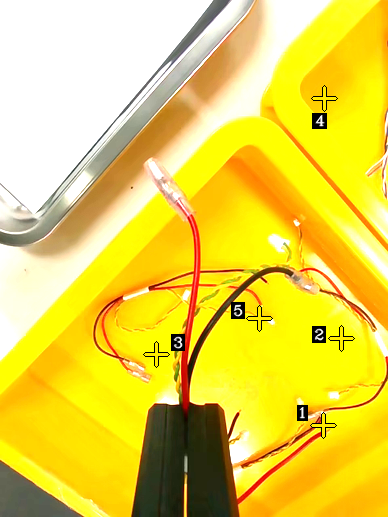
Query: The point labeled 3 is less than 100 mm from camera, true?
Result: nope
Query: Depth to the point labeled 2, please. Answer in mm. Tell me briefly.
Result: The z-distance from the camera to the point labeled 2 is 277 mm.
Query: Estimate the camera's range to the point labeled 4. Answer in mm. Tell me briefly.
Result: The point labeled 4 has a depth from the camera of 223 mm.
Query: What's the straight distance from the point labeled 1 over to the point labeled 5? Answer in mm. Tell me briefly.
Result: The point labeled 1 and the point labeled 5 sit about 134 mm from each other.
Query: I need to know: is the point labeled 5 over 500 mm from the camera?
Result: nope
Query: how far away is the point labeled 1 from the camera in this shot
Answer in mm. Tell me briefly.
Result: The depth of the point labeled 1 is 306 mm.
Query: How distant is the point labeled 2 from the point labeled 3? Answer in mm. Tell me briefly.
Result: The straight-line distance between the point labeled 3 and the point labeled 2 is 164 mm.
